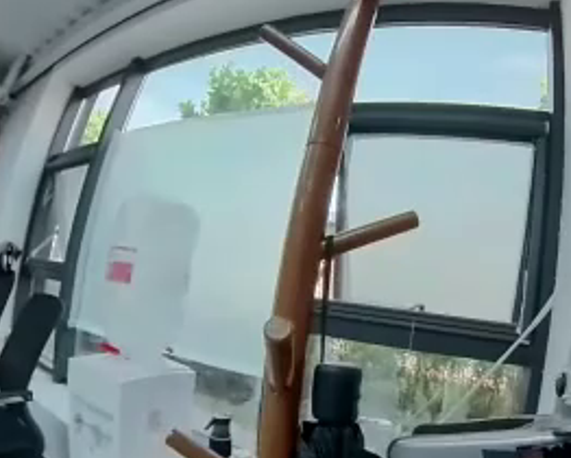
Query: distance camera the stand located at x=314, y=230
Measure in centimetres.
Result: About 27.9 cm from the camera.
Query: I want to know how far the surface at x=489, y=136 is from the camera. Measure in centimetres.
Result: It's about 111.5 cm away.
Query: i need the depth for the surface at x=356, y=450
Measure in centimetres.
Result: It's roughly 21.5 cm from the lens.
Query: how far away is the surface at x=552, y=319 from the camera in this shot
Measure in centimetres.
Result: About 73.7 cm.
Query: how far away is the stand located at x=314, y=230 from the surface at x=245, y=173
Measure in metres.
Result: I get 1.424 m.
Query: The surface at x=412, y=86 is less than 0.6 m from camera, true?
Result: no
